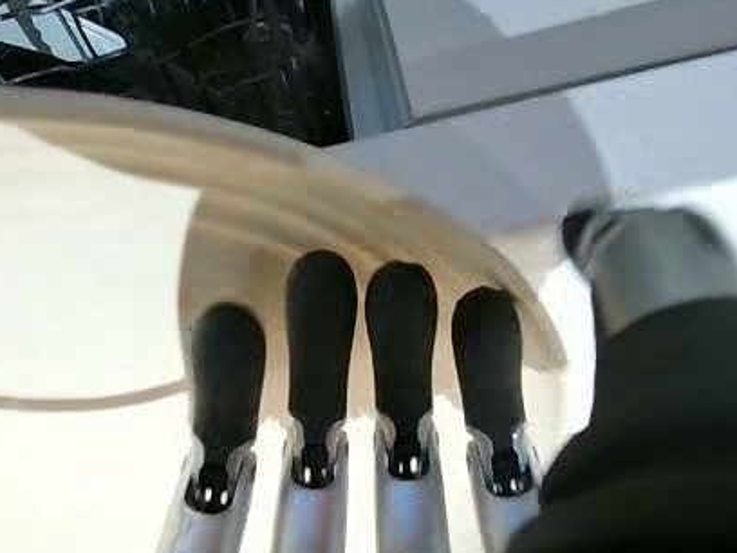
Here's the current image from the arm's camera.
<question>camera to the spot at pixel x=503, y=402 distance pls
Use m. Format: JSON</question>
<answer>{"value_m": 0.103}</answer>
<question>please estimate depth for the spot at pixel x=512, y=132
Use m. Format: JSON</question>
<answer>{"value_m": 0.148}</answer>
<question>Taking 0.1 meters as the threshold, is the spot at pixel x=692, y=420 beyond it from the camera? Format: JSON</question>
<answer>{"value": false}</answer>
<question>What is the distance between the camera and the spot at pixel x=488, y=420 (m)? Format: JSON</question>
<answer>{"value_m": 0.102}</answer>
